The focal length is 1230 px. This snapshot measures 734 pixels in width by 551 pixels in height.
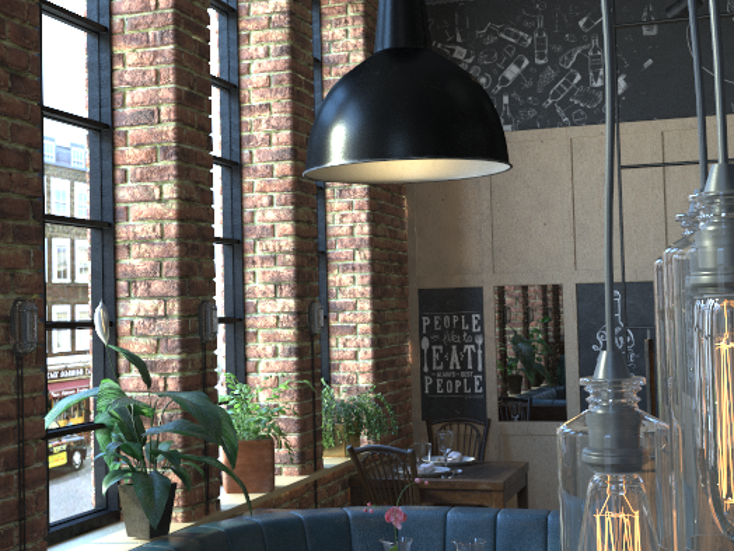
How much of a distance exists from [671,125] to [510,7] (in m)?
1.13

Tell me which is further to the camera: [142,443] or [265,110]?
[265,110]

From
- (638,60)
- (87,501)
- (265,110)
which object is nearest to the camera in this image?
(87,501)

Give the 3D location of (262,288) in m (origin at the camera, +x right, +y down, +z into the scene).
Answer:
(-0.46, 0.05, 5.37)

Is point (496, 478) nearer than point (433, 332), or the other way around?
point (496, 478)

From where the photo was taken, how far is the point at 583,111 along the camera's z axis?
7.04 meters

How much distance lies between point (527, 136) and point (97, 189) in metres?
3.45

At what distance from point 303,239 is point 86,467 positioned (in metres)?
1.74

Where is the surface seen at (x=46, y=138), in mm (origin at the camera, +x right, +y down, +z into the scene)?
(-1028, -441, 3885)

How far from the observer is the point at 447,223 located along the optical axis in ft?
23.7

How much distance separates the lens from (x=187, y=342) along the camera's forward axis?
4.19 m

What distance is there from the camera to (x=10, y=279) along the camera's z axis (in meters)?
3.12

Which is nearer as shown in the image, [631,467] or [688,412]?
[688,412]

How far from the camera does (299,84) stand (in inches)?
214

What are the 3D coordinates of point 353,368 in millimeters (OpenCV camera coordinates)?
(-73, 486, 6513)

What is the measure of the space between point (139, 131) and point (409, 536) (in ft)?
5.51

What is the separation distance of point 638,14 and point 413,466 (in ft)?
9.85

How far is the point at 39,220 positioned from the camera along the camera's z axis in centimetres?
328

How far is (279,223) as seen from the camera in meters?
5.37

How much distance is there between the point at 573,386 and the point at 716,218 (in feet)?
20.7

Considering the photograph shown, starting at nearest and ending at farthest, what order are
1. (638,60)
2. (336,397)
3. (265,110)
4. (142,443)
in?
(142,443)
(265,110)
(336,397)
(638,60)

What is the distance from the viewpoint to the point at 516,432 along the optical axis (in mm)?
7072

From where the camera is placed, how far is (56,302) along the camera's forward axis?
3912 millimetres
